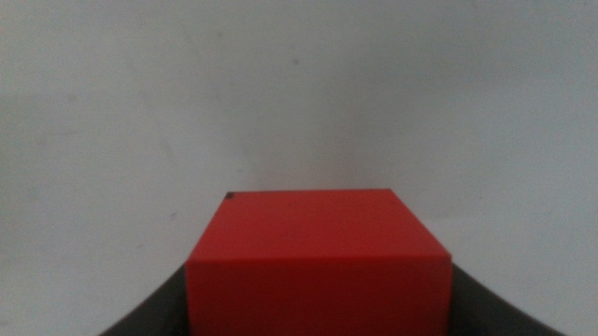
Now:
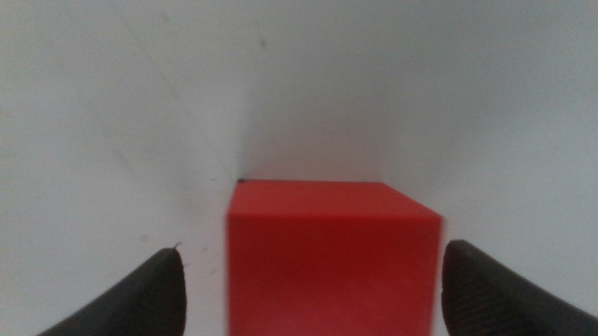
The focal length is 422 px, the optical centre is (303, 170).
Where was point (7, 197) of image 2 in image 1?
[52, 169]
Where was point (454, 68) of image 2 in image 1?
[460, 90]
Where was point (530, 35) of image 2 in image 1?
[529, 68]
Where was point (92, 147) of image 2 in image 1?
[133, 131]
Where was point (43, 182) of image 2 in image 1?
[86, 158]
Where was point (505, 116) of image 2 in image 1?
[502, 137]
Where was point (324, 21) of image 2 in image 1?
[349, 39]
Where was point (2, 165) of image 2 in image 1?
[51, 140]
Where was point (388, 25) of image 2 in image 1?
[404, 48]
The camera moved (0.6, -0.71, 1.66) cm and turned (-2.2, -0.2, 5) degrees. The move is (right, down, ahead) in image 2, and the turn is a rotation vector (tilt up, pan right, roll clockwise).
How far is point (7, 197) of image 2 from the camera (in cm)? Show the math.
Match in image 1: (52, 169)
Lens distortion: small
With the camera's turn undone = (52, 169) rotated by (2.2, 0.2, -5) degrees = (54, 175)
Disparity in x = 54 - 7 = 47 px
Pixels from centre = 54 - 303 = -249 px
Depth = (focal length · move right - pixels from centre · move ahead) / disparity = (422 · 0.6 - (-249) · 1.66) / 47 = (253.2 - (-413.34)) / 47 = 666.54 / 47 = 14.2 cm
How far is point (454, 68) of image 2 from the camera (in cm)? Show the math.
Match in image 1: (460, 90)
Lens distortion: small
With the camera's turn undone = (460, 90) rotated by (2.2, 0.2, -5) degrees = (455, 59)
Disparity in y = 59 - 68 = -9 px, too small to triangulate
Estimated depth ≈ 14.4 cm
